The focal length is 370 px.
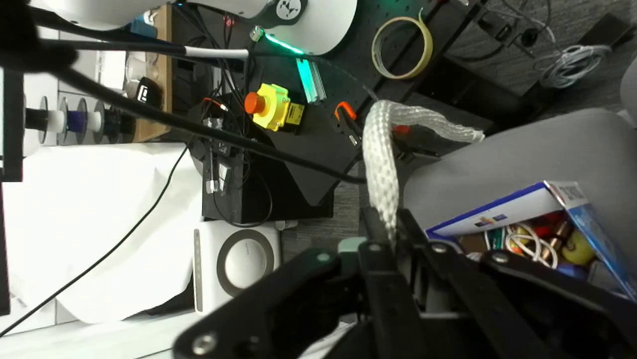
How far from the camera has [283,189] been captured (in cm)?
146.1

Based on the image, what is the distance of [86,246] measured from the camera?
1.52 meters

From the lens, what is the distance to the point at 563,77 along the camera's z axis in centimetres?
83.3

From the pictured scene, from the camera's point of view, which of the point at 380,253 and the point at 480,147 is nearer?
the point at 380,253

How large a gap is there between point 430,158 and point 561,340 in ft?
2.09

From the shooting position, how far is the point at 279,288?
10.4cm

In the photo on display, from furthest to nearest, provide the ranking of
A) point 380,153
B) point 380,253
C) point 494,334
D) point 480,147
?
1. point 480,147
2. point 380,153
3. point 380,253
4. point 494,334

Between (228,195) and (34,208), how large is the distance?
30.73 inches

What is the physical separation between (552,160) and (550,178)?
1.14 inches

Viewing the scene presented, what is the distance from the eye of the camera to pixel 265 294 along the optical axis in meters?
0.10

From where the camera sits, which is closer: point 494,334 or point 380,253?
point 494,334

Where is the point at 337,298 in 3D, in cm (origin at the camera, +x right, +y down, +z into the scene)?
(0.6, 3.9, 12.1)

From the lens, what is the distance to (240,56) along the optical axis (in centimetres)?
75.4

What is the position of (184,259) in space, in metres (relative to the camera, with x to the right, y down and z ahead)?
(-0.630, 0.361, 1.687)

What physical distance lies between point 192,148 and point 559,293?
1661 mm

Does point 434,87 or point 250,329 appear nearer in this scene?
point 250,329

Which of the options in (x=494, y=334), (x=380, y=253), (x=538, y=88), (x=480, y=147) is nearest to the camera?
(x=494, y=334)

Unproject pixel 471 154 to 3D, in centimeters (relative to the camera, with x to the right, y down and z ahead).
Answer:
(28.5, -5.0, 69.4)

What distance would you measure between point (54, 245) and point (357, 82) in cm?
149.7

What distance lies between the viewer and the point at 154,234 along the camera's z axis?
1632 millimetres

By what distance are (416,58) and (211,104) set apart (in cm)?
111.3

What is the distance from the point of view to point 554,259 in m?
0.55

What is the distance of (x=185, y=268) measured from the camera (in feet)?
5.54
